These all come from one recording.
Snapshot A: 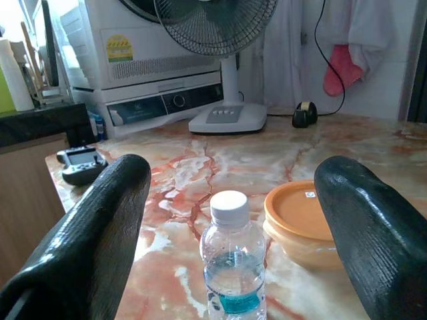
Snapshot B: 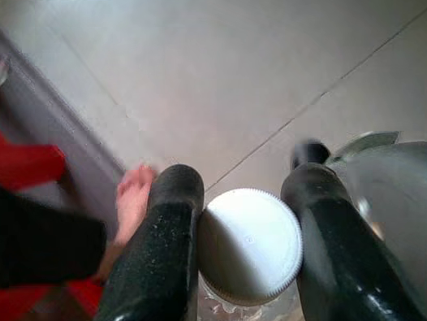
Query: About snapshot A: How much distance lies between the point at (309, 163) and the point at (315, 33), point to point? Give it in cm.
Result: 61.8
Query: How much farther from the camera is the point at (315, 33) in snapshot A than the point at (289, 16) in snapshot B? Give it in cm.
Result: 37.4
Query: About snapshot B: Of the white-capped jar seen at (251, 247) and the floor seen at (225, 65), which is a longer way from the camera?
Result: floor
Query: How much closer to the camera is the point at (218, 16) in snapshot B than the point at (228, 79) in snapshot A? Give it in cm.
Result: 28.4
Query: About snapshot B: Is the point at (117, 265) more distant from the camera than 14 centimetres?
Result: nope
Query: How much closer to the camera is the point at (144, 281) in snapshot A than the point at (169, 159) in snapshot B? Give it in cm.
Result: 36.9
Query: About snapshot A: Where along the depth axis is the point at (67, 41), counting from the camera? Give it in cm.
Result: 112.1
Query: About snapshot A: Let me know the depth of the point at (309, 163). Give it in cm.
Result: 56.5
